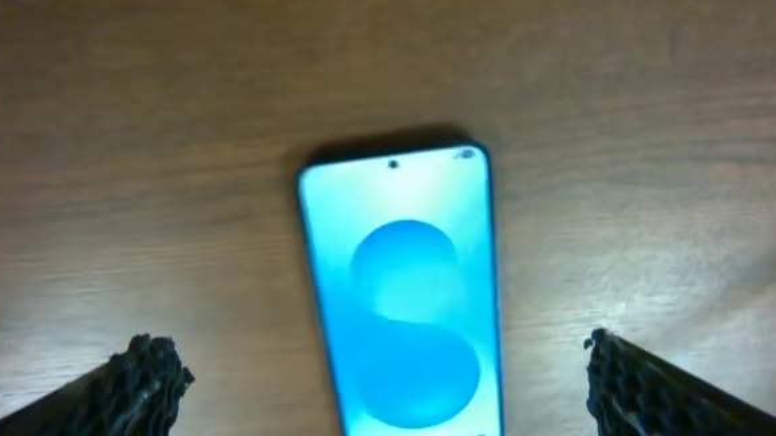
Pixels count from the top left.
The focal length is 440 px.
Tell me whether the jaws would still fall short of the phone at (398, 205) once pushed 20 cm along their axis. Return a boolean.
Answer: false
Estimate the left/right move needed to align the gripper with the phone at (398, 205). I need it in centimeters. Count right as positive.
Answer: +0.4
